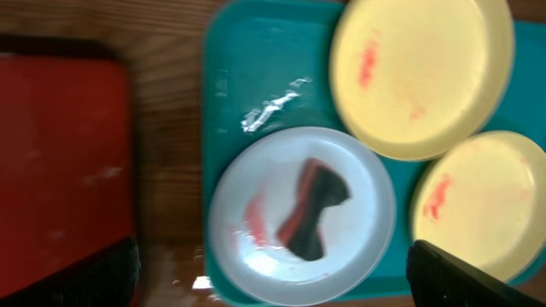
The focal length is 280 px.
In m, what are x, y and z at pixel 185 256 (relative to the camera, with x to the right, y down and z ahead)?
(-0.089, 0.103, 0.278)

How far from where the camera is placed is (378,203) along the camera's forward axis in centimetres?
29.9

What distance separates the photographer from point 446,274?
2.92 inches

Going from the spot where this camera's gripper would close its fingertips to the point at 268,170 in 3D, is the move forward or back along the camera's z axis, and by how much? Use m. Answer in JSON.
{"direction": "forward", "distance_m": 0.179}

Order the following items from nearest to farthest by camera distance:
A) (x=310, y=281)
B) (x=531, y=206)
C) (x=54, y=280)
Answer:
(x=54, y=280), (x=310, y=281), (x=531, y=206)

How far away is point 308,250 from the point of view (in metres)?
0.263

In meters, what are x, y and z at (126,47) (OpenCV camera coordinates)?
(-0.128, -0.093, 0.239)

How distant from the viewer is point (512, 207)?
1.089 ft

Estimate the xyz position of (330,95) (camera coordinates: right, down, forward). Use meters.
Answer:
(0.056, -0.057, 0.273)

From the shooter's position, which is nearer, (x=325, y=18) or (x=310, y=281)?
(x=325, y=18)

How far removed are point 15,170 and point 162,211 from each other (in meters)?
0.126

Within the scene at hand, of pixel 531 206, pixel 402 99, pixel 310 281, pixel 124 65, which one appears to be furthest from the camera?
pixel 531 206

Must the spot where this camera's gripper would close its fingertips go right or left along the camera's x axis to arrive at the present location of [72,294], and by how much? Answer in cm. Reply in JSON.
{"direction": "left", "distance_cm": 4.6}

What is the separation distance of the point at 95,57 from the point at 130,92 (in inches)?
1.53

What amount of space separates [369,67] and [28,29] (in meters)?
0.297

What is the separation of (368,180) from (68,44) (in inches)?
12.03

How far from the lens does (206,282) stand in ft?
0.940

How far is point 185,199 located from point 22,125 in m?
0.149

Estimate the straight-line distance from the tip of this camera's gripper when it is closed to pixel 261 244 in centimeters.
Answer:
20.1

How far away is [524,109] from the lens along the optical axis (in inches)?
12.34

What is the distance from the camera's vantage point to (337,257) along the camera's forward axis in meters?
0.305

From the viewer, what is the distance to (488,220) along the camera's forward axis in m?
0.330

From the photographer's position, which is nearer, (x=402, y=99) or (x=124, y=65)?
(x=124, y=65)

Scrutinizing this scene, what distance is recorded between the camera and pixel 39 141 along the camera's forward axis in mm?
236

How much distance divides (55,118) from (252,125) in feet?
0.554

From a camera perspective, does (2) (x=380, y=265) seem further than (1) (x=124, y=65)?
Yes

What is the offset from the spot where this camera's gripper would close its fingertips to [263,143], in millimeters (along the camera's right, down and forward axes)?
(-9, -44, 170)
